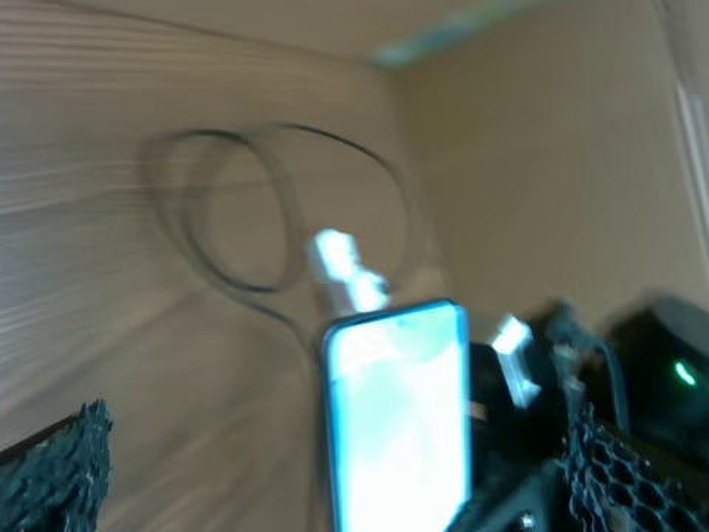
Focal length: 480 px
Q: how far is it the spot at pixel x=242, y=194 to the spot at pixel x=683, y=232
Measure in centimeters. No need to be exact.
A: 67
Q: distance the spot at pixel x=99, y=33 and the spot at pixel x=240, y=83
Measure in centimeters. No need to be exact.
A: 17
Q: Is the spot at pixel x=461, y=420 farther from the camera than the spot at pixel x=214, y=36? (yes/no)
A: no
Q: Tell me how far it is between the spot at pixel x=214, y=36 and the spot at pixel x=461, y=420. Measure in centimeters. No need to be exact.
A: 51
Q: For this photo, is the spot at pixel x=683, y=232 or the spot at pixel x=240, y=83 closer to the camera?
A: spot at pixel x=240, y=83
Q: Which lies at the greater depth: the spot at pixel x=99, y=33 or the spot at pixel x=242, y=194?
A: spot at pixel x=242, y=194
